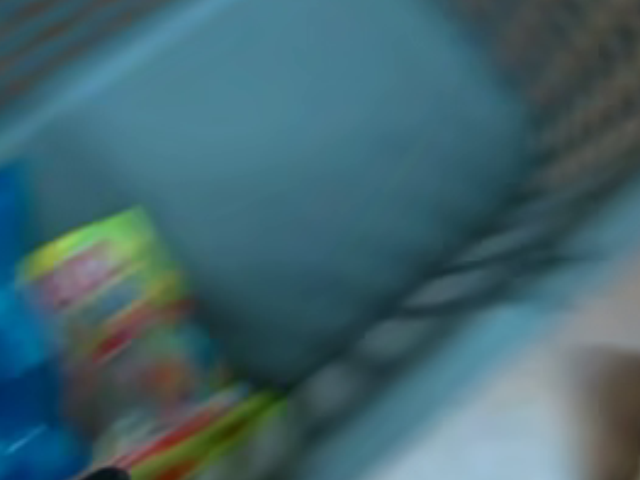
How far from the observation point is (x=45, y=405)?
40.9 cm

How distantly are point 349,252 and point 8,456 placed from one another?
8.01 inches

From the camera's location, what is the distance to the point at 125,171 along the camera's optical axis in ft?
1.60

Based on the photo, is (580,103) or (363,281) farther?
(363,281)

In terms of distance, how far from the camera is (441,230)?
1.556ft

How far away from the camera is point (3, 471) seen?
0.39m

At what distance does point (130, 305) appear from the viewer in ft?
1.50

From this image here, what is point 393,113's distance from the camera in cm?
49.0

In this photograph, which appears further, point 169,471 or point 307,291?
point 307,291

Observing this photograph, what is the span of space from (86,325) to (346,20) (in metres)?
0.24

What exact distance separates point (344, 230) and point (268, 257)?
4.7 centimetres

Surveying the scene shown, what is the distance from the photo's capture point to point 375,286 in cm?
47.0

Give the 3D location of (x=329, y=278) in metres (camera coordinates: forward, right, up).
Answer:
(0.473, 0.007, -0.023)

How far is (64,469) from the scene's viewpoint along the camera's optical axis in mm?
397

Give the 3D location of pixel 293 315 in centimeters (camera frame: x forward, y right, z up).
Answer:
(47.0, -1.4, -4.4)

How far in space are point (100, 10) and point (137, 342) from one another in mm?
184

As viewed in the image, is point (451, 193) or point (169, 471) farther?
point (451, 193)

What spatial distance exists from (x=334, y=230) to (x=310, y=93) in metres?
0.09

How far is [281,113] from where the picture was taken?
0.49 meters

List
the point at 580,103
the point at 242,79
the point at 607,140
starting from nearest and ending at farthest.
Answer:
the point at 607,140 → the point at 580,103 → the point at 242,79

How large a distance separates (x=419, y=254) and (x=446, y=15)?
0.493ft

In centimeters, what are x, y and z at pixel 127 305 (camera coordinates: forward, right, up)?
(45.7, -10.3, -3.6)

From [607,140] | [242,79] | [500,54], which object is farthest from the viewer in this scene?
[242,79]
